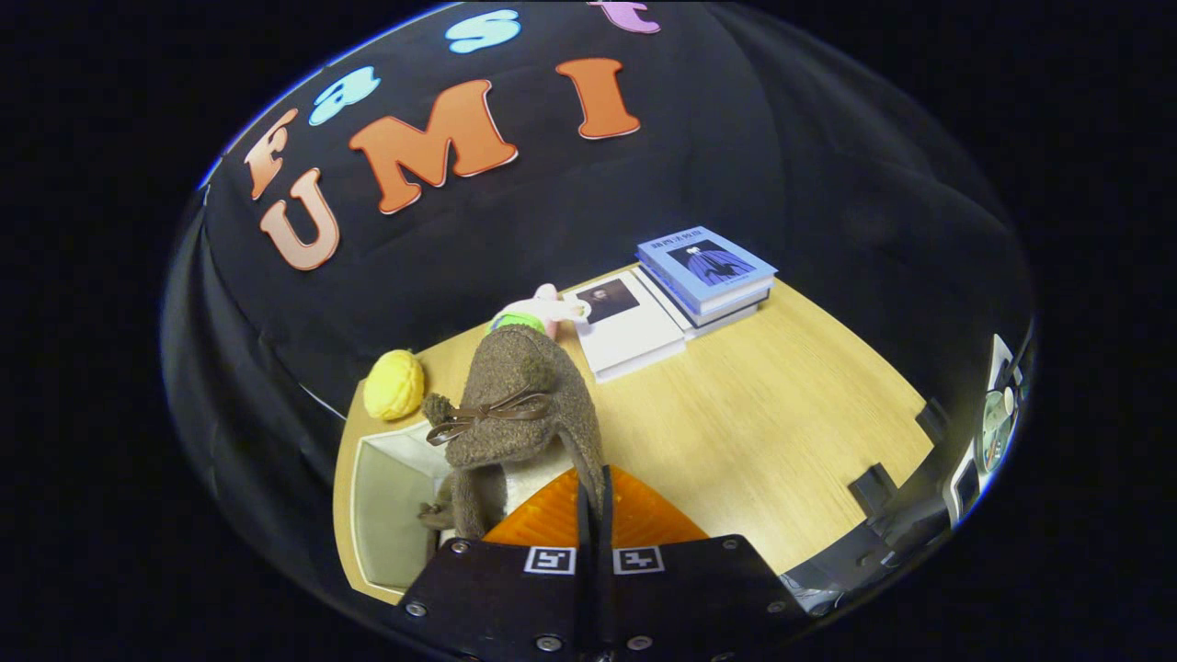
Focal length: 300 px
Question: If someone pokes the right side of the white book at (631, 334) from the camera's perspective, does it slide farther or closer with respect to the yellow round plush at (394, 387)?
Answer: closer

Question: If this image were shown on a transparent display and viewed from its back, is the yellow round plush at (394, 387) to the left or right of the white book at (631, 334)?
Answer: right

